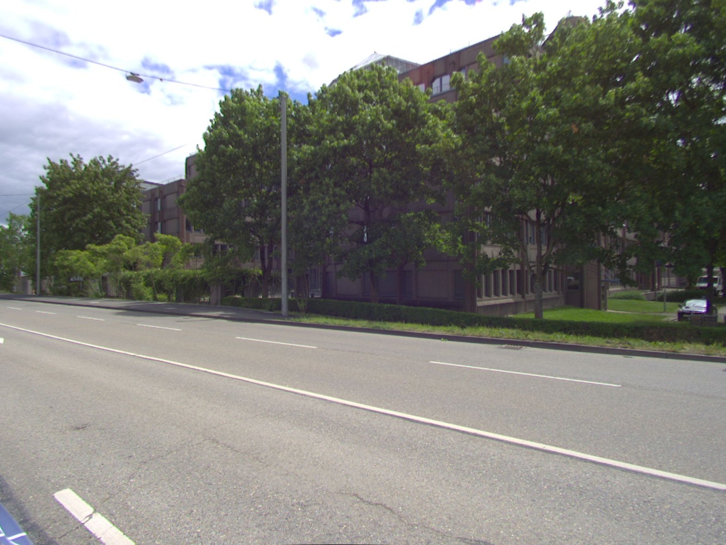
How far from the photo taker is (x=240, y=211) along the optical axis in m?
24.0

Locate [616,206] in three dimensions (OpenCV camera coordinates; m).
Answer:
(8.15, -2.04, 15.00)

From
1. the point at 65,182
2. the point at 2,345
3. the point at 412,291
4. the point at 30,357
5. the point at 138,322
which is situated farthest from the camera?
the point at 65,182

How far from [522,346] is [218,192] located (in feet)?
62.2

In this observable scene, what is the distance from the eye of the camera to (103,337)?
12.5 m

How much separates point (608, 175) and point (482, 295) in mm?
14457

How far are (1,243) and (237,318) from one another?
55.5 metres

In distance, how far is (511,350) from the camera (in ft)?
33.6

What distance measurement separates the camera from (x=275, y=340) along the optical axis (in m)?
12.0

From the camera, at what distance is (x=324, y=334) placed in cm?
1344

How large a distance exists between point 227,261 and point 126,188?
29229 millimetres

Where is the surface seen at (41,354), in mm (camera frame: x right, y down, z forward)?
(-6675, 1664, 9069)

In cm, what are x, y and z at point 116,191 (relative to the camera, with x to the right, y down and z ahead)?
(-2631, -839, 4708)

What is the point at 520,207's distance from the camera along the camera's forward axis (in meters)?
17.0

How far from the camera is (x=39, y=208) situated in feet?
142

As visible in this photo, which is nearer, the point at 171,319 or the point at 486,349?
the point at 486,349

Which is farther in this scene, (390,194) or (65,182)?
(65,182)

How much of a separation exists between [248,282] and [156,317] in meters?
9.59

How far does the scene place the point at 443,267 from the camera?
28.8 m

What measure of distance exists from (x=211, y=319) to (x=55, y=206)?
112 feet

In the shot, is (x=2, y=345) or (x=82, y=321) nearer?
(x=2, y=345)

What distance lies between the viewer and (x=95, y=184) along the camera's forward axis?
4762 centimetres

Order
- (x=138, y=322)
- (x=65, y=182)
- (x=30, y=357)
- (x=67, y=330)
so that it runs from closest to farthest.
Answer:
(x=30, y=357) < (x=67, y=330) < (x=138, y=322) < (x=65, y=182)
